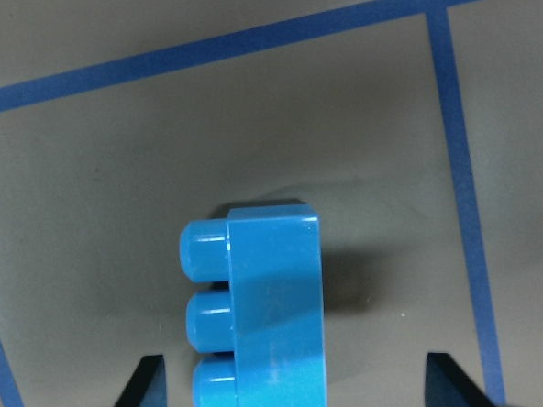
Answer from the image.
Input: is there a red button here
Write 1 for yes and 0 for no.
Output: 0
Input: Where in the image can you see the brick? It may not be in the frame, in which case answer "skip".
Output: 263,315
Input: Checking: how far is the spot at 237,53 from my camera right now?
Output: 18.2cm
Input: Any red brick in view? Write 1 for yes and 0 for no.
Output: 0
